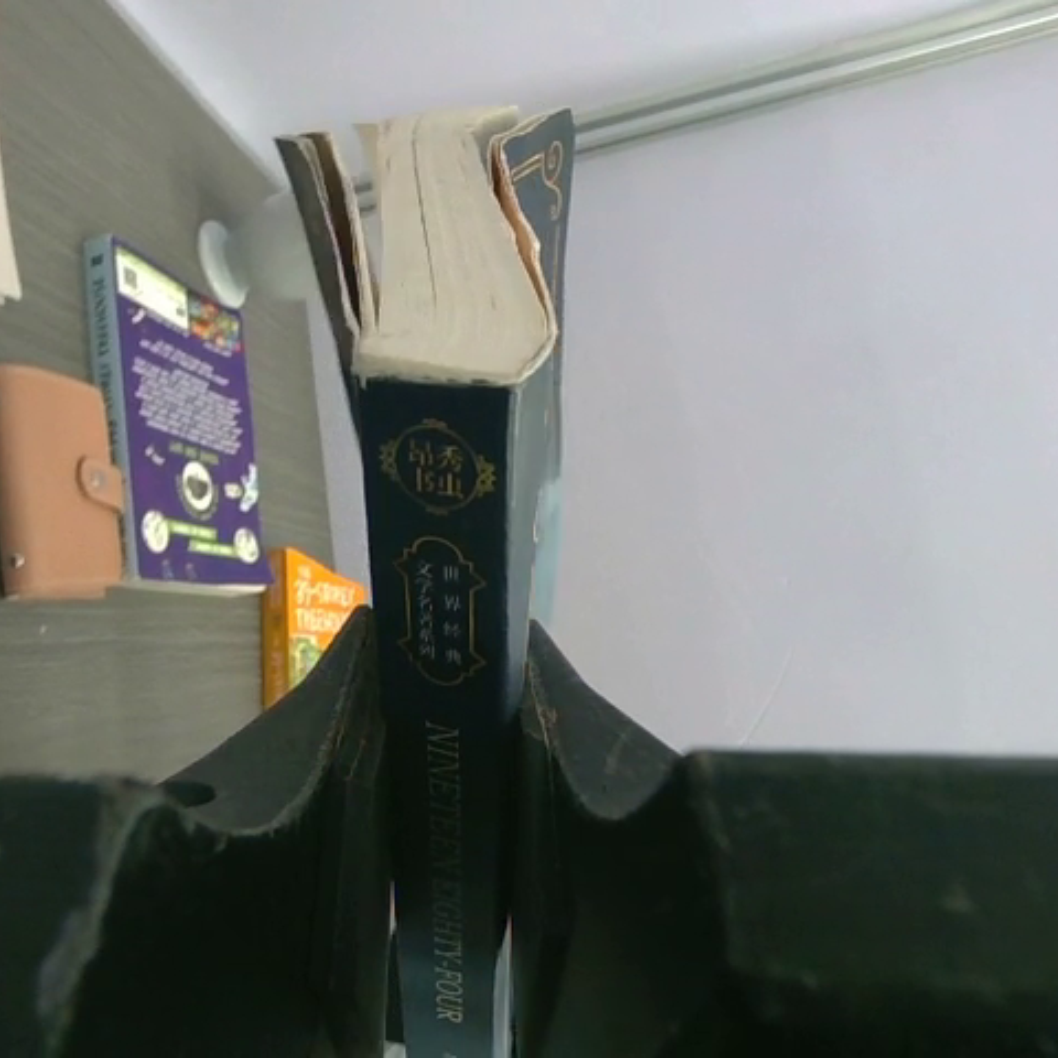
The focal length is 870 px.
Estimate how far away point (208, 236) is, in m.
0.62
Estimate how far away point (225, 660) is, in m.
0.56
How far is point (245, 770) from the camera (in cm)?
8.1
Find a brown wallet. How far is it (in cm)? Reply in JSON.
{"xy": [56, 483], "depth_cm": 40.3}
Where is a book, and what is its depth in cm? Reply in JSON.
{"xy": [168, 347], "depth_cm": 51.6}
